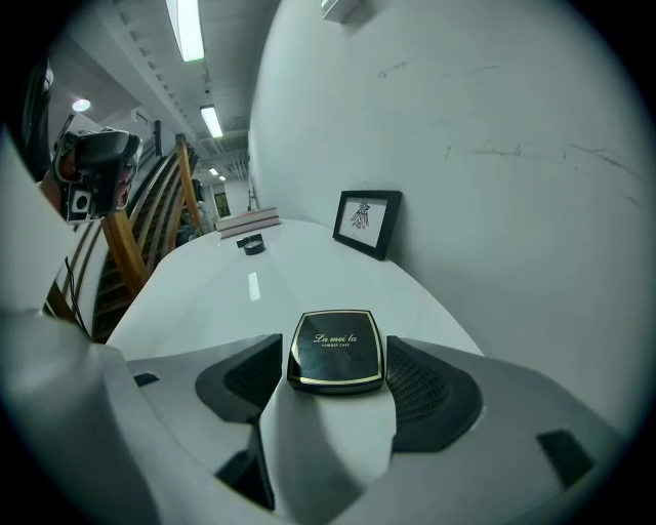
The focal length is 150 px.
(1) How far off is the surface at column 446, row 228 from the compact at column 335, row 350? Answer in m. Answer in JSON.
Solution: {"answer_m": 0.197}
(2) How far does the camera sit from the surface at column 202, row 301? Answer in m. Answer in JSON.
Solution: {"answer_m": 0.191}
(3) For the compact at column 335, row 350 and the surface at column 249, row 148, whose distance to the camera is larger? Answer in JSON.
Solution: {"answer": "surface at column 249, row 148"}
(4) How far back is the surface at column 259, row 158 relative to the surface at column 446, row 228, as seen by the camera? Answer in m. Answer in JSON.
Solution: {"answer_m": 1.334}
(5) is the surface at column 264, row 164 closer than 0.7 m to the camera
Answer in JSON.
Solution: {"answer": false}
